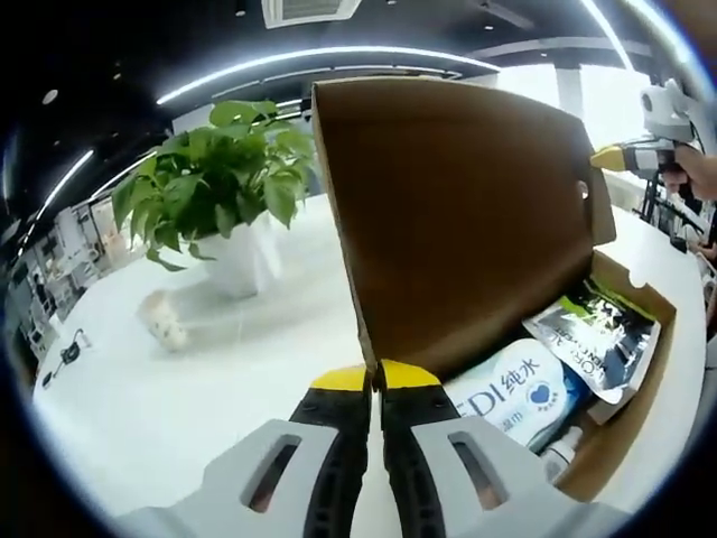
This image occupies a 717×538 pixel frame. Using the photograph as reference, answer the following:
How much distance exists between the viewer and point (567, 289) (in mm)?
192

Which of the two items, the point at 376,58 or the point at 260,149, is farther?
the point at 376,58

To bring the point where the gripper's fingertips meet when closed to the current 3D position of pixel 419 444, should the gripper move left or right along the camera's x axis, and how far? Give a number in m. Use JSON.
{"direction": "right", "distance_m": 0.016}

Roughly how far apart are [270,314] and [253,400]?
0.14m

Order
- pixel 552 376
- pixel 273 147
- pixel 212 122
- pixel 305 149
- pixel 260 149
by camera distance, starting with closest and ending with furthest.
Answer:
pixel 552 376 → pixel 212 122 → pixel 260 149 → pixel 273 147 → pixel 305 149

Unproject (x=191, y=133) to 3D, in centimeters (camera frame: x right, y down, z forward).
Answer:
(-20.4, -14.5, 18.8)

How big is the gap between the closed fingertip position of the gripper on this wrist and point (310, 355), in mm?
158

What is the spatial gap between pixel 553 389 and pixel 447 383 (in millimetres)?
82

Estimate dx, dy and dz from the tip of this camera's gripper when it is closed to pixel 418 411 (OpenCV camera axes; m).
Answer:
(0.019, -0.001, -0.059)

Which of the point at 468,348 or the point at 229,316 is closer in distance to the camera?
the point at 468,348

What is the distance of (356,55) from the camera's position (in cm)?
356.7

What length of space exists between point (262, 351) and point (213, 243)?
0.17m

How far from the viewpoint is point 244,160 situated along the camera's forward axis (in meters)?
0.28

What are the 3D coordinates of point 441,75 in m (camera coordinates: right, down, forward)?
(1.977, -4.943, 4.748)

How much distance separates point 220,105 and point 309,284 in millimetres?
303

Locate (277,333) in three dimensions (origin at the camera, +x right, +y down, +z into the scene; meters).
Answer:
(-0.121, 0.098, 0.291)

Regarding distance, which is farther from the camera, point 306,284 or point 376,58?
point 376,58

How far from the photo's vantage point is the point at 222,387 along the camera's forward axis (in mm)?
215

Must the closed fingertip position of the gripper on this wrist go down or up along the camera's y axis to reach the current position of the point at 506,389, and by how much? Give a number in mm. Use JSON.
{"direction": "down", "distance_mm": 38}

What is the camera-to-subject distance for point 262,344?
0.28 m

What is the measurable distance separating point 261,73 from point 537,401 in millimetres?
5469

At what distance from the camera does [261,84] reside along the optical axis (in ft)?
12.41

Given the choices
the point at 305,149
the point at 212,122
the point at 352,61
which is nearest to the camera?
the point at 212,122

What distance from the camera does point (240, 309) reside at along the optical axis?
343 millimetres

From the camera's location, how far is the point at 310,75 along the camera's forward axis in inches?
162.20

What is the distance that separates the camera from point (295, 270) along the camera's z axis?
1.404ft

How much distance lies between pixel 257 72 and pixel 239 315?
5139 mm
